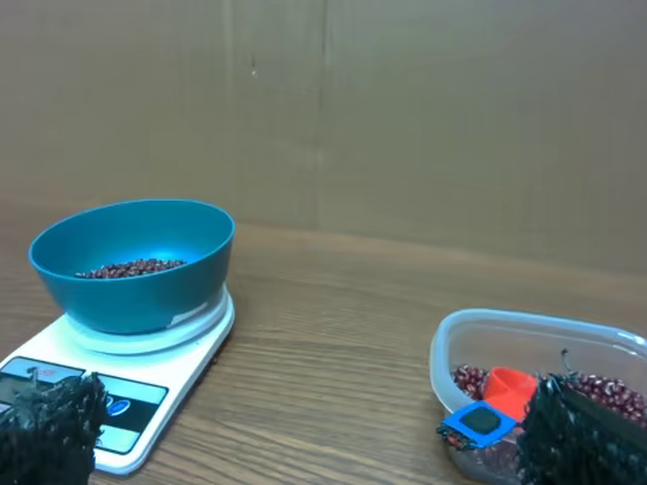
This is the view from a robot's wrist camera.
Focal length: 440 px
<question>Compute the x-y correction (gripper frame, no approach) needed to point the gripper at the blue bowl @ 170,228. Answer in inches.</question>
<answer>The alignment correction needed for the blue bowl @ 170,228 in the gripper frame is 6.2 inches to the left and 4.2 inches down.</answer>
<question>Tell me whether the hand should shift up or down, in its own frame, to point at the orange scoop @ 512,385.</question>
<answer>The gripper should go down.</answer>
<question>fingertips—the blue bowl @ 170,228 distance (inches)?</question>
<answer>It's 15.7 inches.</answer>
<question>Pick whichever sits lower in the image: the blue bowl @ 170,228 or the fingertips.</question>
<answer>The fingertips are lower in the image.</answer>
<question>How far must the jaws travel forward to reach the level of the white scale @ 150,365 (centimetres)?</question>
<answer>Still 19.9 centimetres.</answer>
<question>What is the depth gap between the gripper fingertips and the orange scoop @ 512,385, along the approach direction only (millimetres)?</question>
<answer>I'd say 166 millimetres.</answer>
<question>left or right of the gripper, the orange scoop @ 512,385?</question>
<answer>I'd say right.</answer>
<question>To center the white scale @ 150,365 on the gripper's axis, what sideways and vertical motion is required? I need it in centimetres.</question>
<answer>The gripper should go 13.5 centimetres to the left and 16.2 centimetres down.</answer>
